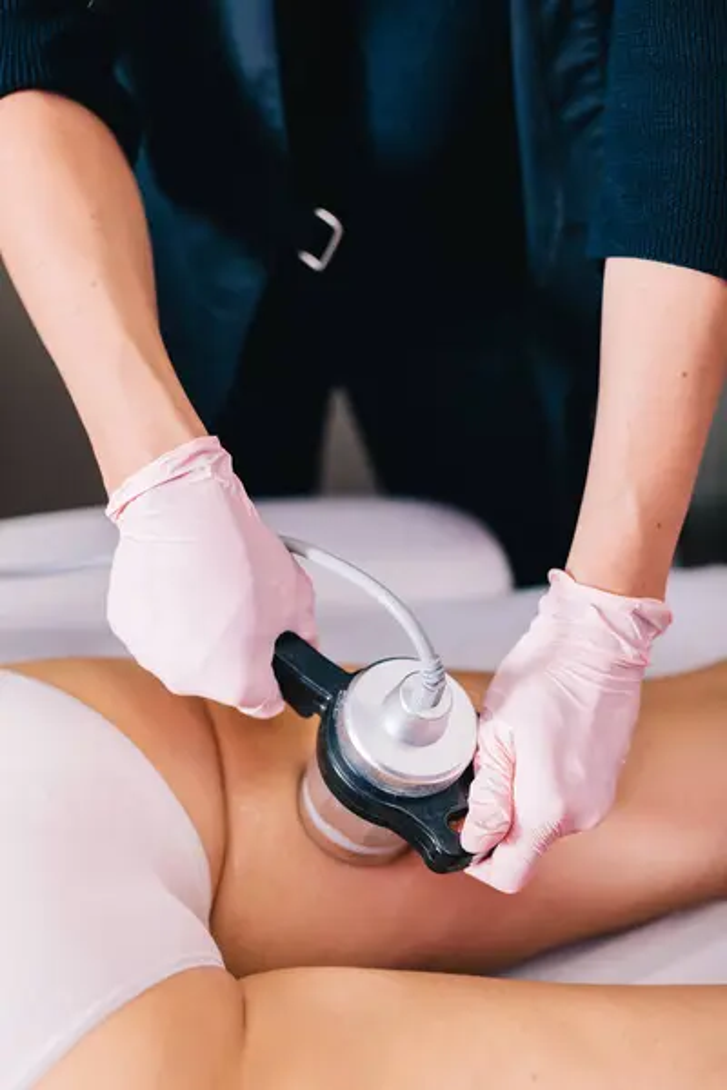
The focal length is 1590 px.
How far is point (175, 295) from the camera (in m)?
0.919
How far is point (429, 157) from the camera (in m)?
0.857
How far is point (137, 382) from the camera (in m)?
0.743
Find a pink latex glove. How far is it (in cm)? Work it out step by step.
Pixel: (557, 727)
Edges: (491, 883), (611, 596)
Apparent size = √((611 − 491)² + (883 − 596)²) = 311 px
True size ≈ 14.5 cm
Depth = focal length × true size ÷ apparent size = 1590 × 14.5 ÷ 311 = 74.1 cm
